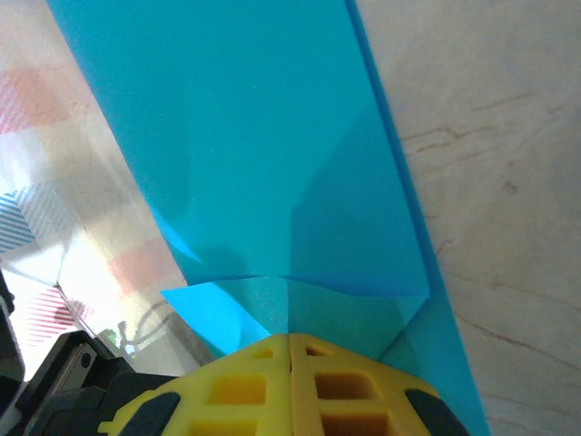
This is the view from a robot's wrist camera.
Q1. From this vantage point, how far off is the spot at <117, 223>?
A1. 6.7 in

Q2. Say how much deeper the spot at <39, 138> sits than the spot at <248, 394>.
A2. 5.7 in

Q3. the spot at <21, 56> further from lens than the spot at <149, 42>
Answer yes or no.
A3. yes

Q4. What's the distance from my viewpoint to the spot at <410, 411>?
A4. 2.2 in

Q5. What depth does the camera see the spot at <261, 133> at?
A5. 2.7 in

